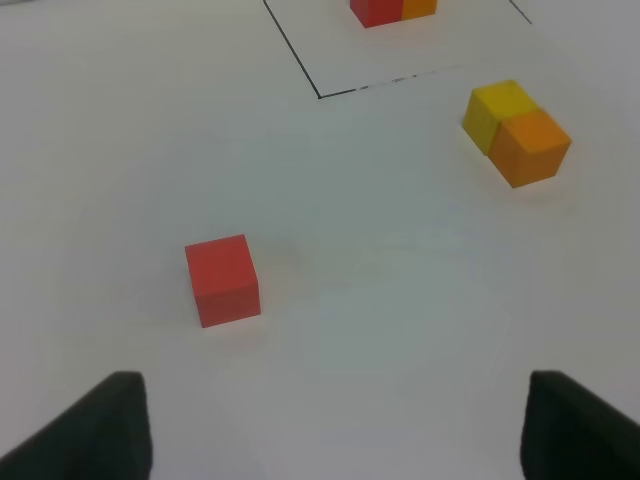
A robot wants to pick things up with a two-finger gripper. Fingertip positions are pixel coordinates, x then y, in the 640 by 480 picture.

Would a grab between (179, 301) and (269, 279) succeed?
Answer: Yes

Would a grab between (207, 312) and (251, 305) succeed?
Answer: No

